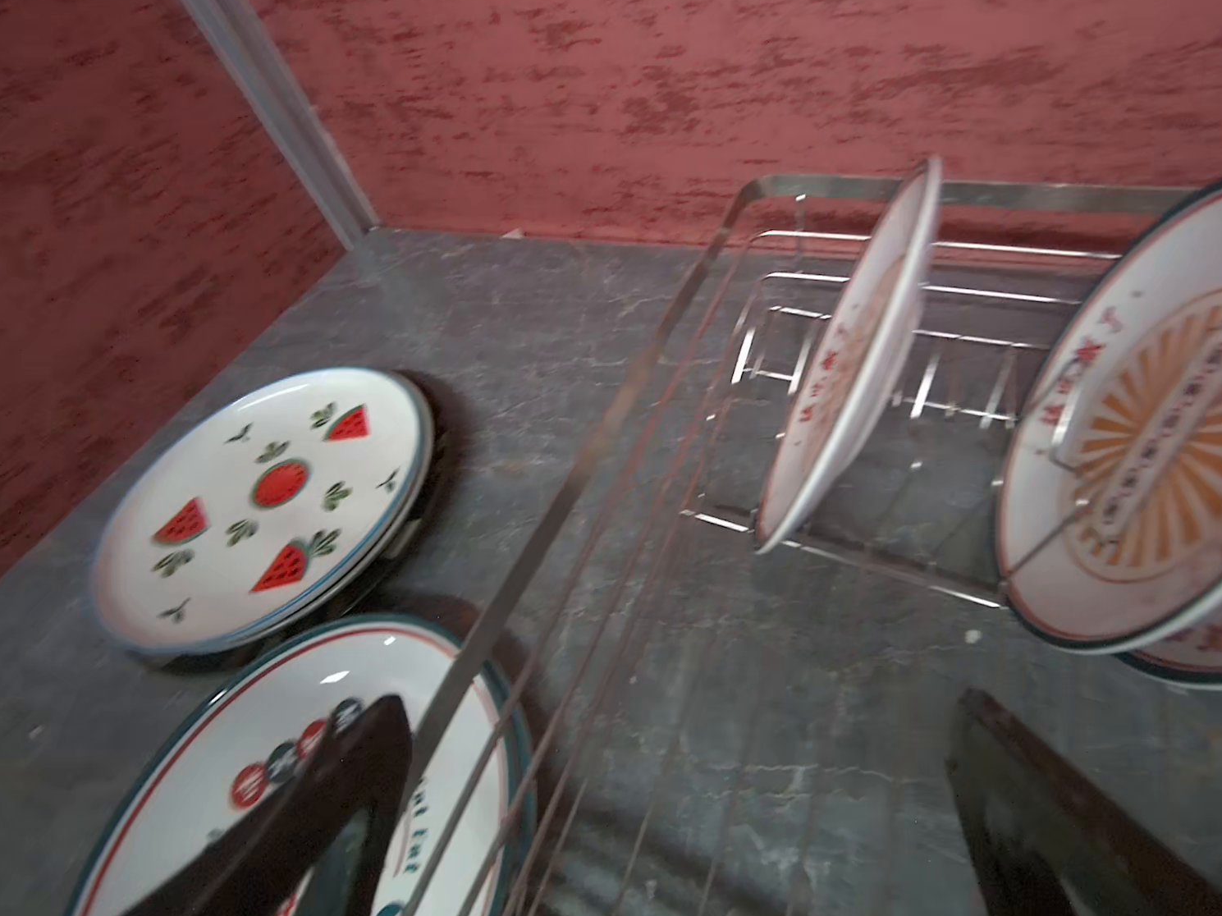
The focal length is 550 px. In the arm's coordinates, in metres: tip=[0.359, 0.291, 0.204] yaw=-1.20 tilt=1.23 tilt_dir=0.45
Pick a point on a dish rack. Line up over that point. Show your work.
Dish rack: at (743, 689)
Spot straight below the gripper: (766, 867)
Gap right in the image ≈ -0.002 m
Gap up in the image ≈ 0.066 m
Image right, in the arm's axes = (cos(yaw), sin(yaw)) = (cos(-1.20), sin(-1.20)) = (0.362, -0.932)
Image up, in the arm's axes = (-sin(yaw), cos(yaw)) = (0.932, 0.362)
Move = gap right × image right + gap up × image up = -0.002 × (0.362, -0.932) + 0.066 × (0.932, 0.362) = (0.061, 0.026) m
Goal = tip + move = (0.359, 0.291) + (0.061, 0.026) = (0.420, 0.317) m
Distance to move = √(0.061² + 0.026²) = 0.066 m
Already lined up (within 0.02 m)? 0.066 ≥ 0.02, so no
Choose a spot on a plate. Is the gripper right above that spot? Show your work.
Plate: at (1209, 381)
Spot straight below the gripper: (766, 867)
Gap right in the image ≈ 0.182 m
Gap up in the image ≈ 0.113 m
Image right, in the arm's axes = (cos(yaw), sin(yaw)) = (cos(-1.20), sin(-1.20)) = (0.362, -0.932)
Image up, in the arm's axes = (-sin(yaw), cos(yaw)) = (0.932, 0.362)
Move = gap right × image right + gap up × image up = 0.182 × (0.362, -0.932) + 0.113 × (0.932, 0.362) = (0.171, -0.129) m
Goal = tip + move = (0.359, 0.291) + (0.171, -0.129) = (0.530, 0.162) m
Distance to move = √(0.171² + (-0.129)²) = 0.214 m
Lined up (within 0.02 m)? 0.214 ≥ 0.02, so no
